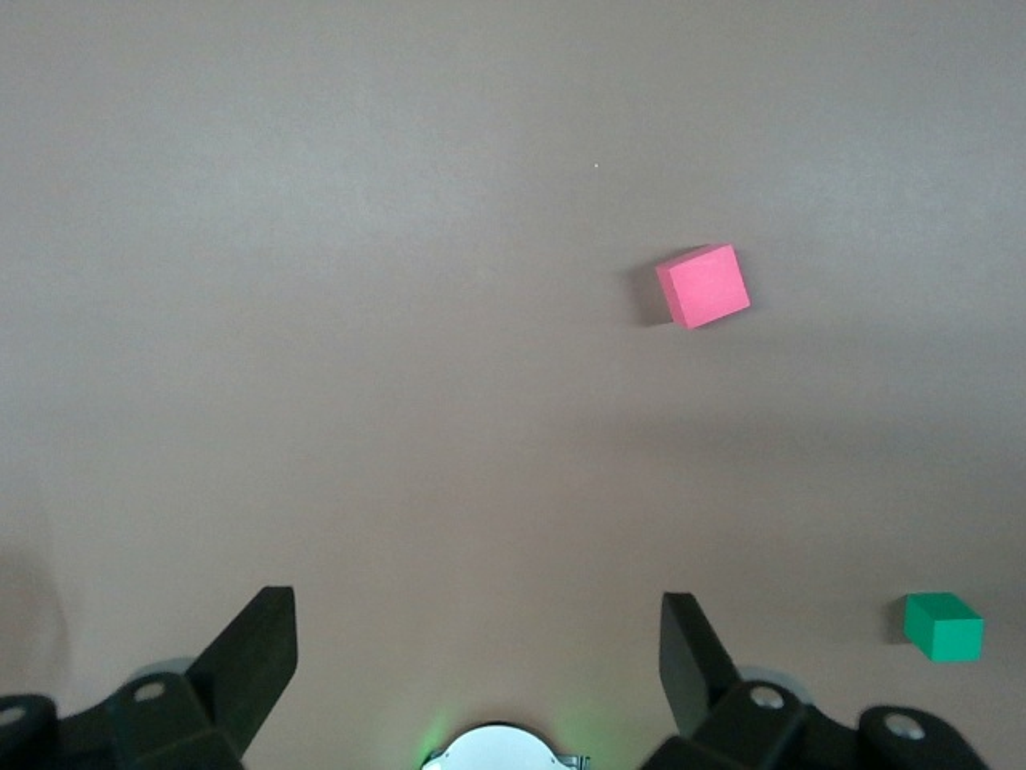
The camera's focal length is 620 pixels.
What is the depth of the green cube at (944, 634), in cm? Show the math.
Real size ≈ 6.9 cm
Opposite edges: (944, 594), (944, 661)
Apparent size = 661 - 594 = 67 px
Distance from the camera = focal length * real size / apparent size = 620 * 6.9 / 67 = 63.9 cm
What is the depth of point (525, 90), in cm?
58.1
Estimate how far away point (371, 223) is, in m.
0.613
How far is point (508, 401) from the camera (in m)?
0.650
